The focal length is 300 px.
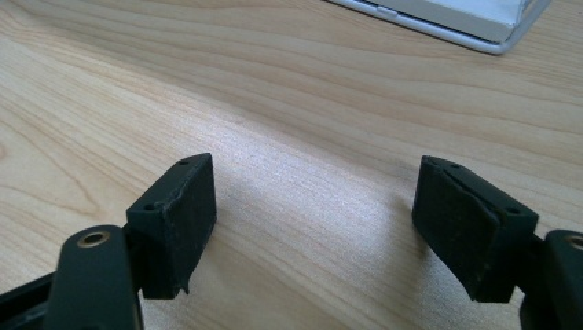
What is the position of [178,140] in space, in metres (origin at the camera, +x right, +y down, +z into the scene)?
(-0.045, -0.009, 0.119)

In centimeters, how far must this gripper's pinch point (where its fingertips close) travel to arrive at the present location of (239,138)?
3.5

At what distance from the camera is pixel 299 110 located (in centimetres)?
12.7

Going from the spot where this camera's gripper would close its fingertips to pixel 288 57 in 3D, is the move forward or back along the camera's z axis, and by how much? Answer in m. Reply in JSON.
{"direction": "forward", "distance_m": 0.029}

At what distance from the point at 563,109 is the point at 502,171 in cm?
4.7

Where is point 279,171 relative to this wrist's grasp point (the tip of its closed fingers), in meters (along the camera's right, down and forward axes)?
(-0.013, -0.004, 0.001)

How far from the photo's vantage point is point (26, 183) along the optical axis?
110 mm

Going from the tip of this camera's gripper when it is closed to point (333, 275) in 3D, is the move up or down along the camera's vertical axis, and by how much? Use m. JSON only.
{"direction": "down", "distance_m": 0.029}

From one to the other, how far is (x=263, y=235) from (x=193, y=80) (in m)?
0.08

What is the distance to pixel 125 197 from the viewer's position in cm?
10.8

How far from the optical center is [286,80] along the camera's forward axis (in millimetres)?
135

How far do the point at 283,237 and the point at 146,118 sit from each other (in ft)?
0.25

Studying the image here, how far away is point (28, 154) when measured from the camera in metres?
0.12

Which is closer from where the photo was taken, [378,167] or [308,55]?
[378,167]

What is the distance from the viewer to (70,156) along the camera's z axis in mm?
116

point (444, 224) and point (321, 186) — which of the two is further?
point (321, 186)

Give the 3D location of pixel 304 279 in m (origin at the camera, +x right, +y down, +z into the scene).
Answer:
(0.004, 0.036, 0.095)

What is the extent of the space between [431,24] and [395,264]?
0.12 meters

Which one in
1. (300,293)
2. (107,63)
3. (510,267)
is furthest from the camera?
(107,63)

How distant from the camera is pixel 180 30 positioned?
0.15m

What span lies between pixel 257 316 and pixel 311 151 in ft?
0.20

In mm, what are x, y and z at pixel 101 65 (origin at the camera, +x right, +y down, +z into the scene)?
(-89, -46, 138)

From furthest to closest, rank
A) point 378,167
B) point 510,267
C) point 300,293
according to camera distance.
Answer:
point 378,167
point 300,293
point 510,267

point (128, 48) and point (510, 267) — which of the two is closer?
point (510, 267)

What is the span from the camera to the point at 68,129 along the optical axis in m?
0.12

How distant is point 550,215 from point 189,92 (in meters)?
0.15

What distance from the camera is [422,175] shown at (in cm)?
8.7
